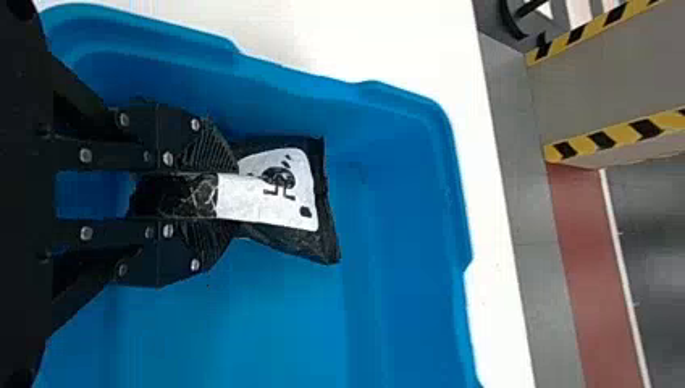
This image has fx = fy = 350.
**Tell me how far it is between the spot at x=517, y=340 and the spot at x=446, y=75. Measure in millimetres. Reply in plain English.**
The distance of the spot at x=517, y=340 from the spot at x=446, y=75 is about 303 millimeters.

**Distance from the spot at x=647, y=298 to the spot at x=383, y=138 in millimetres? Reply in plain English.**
The direct distance between the spot at x=383, y=138 and the spot at x=647, y=298 works out to 3378 millimeters.

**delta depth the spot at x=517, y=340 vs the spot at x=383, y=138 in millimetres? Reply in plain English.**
Along the optical axis, the spot at x=517, y=340 is offset behind the spot at x=383, y=138 by 110 millimeters.

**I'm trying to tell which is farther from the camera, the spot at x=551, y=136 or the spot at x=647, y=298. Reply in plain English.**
From the camera's viewpoint, the farther of the spot at x=551, y=136 and the spot at x=647, y=298 is the spot at x=647, y=298.

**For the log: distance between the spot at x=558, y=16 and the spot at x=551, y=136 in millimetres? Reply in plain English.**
From the spot at x=558, y=16 to the spot at x=551, y=136 it is 1296 millimeters.

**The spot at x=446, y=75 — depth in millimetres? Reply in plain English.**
The z-distance from the camera to the spot at x=446, y=75 is 398 millimeters.

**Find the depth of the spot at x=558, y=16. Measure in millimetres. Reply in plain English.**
The distance from the camera to the spot at x=558, y=16 is 2697 millimeters.

